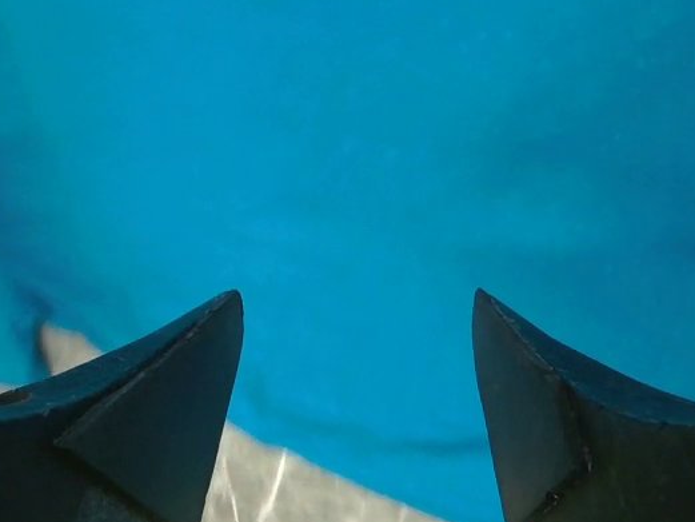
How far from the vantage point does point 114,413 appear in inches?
3.13

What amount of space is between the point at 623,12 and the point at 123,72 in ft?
0.818

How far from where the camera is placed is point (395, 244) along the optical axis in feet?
0.812

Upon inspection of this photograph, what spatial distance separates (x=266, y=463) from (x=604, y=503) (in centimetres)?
28.4

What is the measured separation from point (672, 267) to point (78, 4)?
32.7 cm

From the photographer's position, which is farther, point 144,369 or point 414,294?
point 414,294

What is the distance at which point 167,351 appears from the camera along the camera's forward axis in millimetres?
101

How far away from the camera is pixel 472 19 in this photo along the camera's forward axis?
207 mm

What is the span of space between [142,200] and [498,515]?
25.7cm

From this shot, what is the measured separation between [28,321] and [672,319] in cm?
39.9

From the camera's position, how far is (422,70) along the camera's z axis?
0.725 ft

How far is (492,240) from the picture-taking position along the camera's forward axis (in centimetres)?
22.7

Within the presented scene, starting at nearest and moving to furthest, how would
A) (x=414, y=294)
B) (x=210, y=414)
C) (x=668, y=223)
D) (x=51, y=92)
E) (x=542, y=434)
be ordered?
(x=542, y=434), (x=210, y=414), (x=668, y=223), (x=414, y=294), (x=51, y=92)

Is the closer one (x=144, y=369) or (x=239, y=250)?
(x=144, y=369)

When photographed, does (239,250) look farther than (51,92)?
No

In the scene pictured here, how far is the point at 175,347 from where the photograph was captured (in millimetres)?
103

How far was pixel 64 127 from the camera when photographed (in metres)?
0.319

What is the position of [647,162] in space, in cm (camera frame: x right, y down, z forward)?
(11.5, -3.8, 19.3)

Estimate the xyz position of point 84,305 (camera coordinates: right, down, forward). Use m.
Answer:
(-0.172, 0.029, 0.352)

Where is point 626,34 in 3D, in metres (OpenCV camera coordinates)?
(0.103, -0.084, 0.185)

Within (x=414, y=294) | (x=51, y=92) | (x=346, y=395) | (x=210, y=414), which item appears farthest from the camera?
(x=51, y=92)

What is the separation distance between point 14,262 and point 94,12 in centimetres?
18.5

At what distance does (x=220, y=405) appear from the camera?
131 mm
